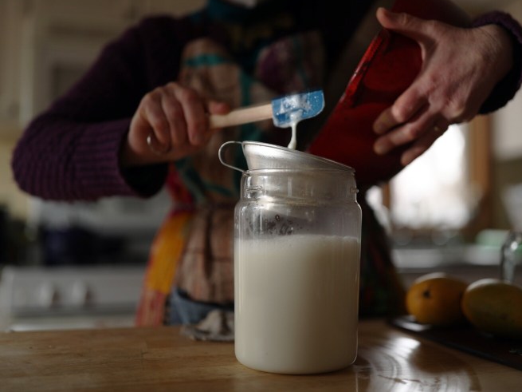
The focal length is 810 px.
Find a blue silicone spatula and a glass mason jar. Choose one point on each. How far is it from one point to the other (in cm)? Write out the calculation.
Blue silicone spatula: pixel (275, 111), depth ~ 83.9 cm
Glass mason jar: pixel (296, 269), depth ~ 76.6 cm
Offset across the image ~ 15.7 cm
Depth offset = 83.9 - 76.6 = 7.3 cm
Total distance = sqrt(offset across the image**2 + depth offset**2) = sqrt(15.7**2 + 7.3**2) = 17.3 cm
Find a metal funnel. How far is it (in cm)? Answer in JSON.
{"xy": [279, 157], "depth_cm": 77.2}
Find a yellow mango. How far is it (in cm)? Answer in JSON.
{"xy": [510, 311], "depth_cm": 86.7}
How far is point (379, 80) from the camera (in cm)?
88.2
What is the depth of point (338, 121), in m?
0.926
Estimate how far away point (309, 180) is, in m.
0.774
